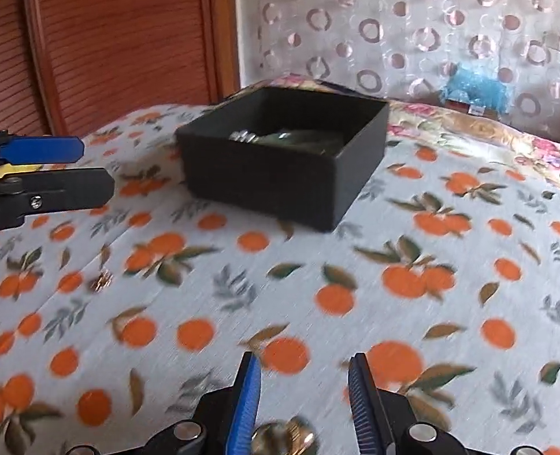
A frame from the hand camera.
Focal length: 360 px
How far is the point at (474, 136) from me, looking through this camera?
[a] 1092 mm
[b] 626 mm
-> a
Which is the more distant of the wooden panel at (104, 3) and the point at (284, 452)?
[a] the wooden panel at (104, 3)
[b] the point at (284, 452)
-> a
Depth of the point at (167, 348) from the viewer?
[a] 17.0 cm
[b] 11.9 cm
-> a
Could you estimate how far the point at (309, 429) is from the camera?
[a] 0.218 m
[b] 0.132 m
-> b
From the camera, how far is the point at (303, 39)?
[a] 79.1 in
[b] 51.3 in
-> a
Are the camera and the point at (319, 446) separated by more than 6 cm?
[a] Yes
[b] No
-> a
